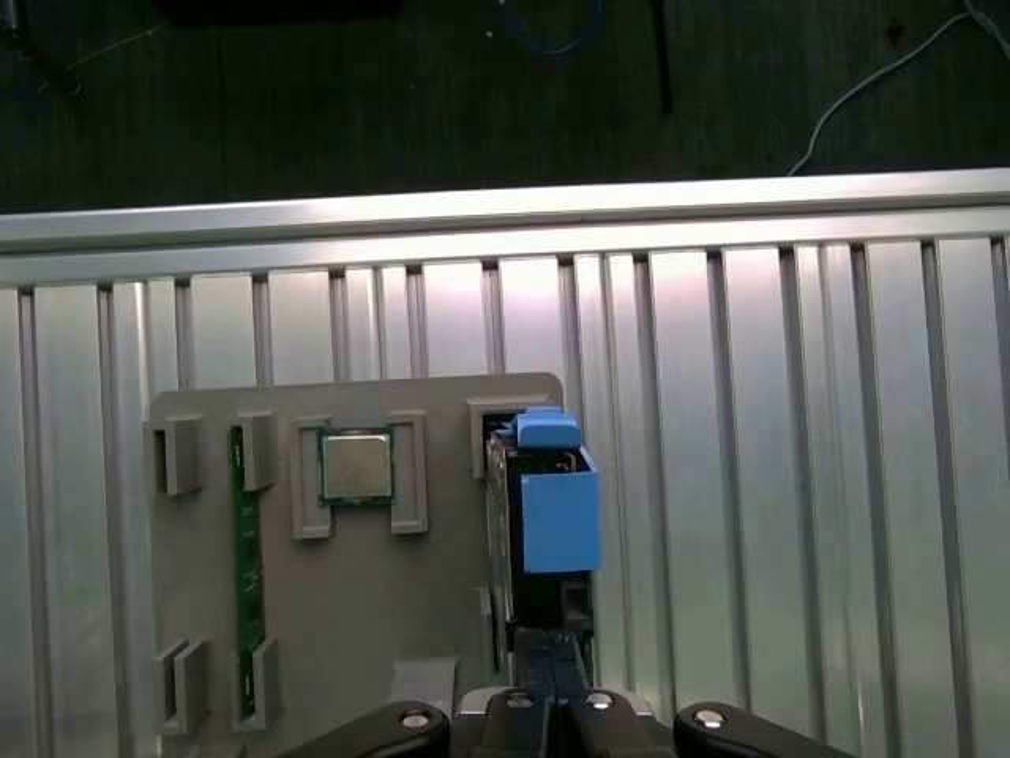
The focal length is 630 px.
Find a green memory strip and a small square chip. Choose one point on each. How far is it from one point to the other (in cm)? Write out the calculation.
Green memory strip: at (245, 544), depth ≈ 29.0 cm
Small square chip: at (357, 468), depth ≈ 29.8 cm
Offset across the image ≈ 6.1 cm
Depth offset = 29.8 - 29.0 = 0.8 cm
Distance = √(offset across the image² + depth offset²) = √(6.1² + 0.8²) = 6.2 cm
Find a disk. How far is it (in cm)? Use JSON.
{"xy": [556, 501], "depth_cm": 16.3}
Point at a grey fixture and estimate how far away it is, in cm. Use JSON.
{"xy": [393, 634], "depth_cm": 30.9}
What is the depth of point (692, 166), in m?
1.169
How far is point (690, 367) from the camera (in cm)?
32.8
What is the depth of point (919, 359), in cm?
33.3
